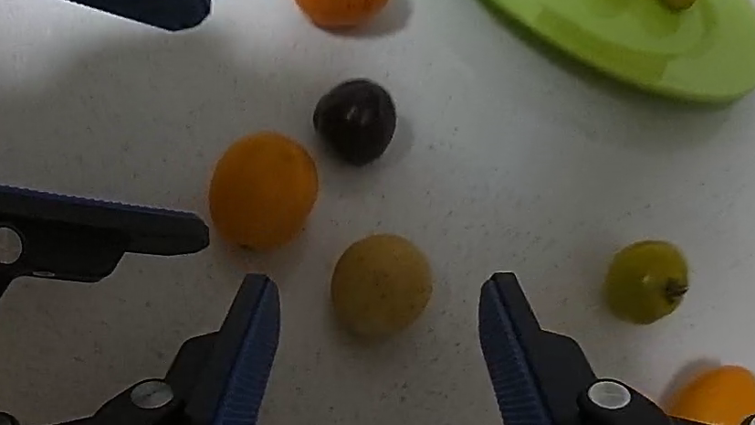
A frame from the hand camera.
### Do you know how wide the tan round fruit seen at (382, 276) is in centimetres? Number only.
2.7

### How broad is the glossy dark fruit seen at (358, 111) in centimetres? Number only.
2.6

### How much jaw opening does the small orange seen at (267, 182) require in centimetres? Number only.
3.0

